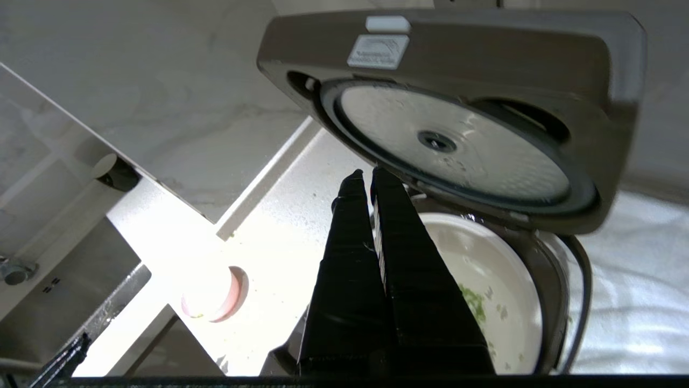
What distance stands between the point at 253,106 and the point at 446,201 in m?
0.490

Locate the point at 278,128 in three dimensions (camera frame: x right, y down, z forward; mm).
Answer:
(-156, -151, 793)

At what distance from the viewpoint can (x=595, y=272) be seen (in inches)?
17.74

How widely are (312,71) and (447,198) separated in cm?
22.8

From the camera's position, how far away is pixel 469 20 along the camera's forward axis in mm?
161

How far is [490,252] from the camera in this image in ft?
1.256

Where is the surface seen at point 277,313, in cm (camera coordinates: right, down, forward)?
(-12.4, 21.5, 62.0)

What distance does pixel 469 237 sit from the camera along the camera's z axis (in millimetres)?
400

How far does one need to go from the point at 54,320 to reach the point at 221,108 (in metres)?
0.919

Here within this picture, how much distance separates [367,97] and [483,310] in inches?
12.42

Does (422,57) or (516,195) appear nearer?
(422,57)

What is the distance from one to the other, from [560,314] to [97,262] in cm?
124.0

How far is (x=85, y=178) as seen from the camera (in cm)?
101.4

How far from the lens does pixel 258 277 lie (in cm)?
68.2

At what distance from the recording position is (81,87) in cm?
51.4

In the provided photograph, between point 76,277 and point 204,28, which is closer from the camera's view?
point 204,28

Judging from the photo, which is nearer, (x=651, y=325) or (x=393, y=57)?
(x=393, y=57)

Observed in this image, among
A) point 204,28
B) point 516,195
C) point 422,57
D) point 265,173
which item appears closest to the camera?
point 422,57

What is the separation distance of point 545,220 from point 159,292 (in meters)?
0.791

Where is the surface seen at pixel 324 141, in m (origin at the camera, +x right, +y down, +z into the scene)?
(-0.051, -0.124, 0.812)

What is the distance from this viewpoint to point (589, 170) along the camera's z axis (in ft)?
0.628

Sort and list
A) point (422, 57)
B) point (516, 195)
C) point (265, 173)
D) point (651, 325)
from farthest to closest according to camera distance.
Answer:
point (265, 173) → point (651, 325) → point (516, 195) → point (422, 57)

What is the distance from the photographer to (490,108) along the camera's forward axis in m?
0.180
